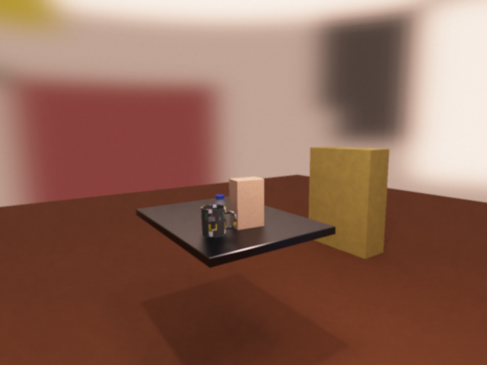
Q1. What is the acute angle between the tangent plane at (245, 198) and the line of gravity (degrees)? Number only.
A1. 0

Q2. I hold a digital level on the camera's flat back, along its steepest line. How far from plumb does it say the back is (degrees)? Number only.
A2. 9

